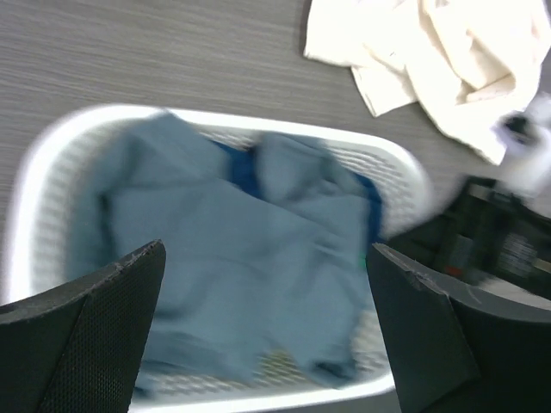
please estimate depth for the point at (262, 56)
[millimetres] 384mm.
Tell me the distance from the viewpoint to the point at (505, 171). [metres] 0.476m.
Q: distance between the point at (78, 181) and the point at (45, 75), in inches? 5.2in.
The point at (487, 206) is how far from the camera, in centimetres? 26.5cm.
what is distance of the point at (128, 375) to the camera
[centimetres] 11.0cm.
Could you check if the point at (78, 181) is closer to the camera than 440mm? Yep.
